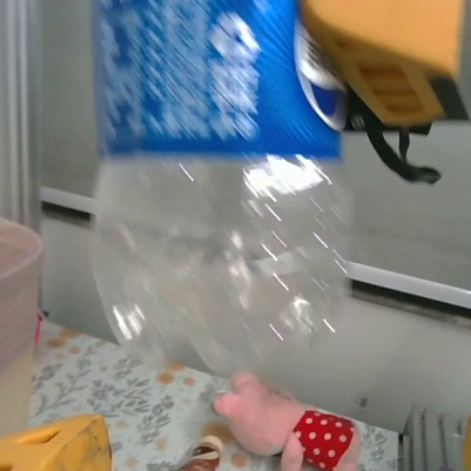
Prompt: In image coordinates, must the blue-labelled bottle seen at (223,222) move up or down to reach the label?
Response: up

Prompt: If the gripper wants to line up with the blue-labelled bottle, which way should it move laterally?
Response: left

Prompt: Are the gripper's fingertips right or left of the label from this viewpoint?
Response: right

